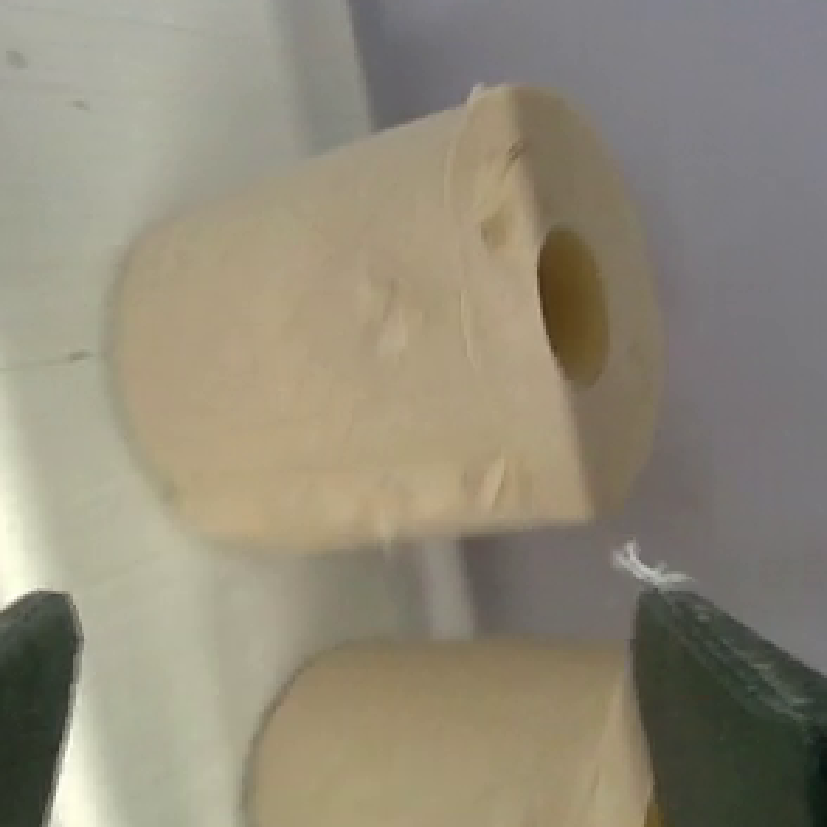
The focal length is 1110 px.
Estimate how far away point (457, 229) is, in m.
0.240
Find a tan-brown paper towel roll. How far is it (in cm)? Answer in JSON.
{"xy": [395, 341], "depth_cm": 25.1}
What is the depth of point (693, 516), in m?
0.389
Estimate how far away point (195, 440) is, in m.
0.287
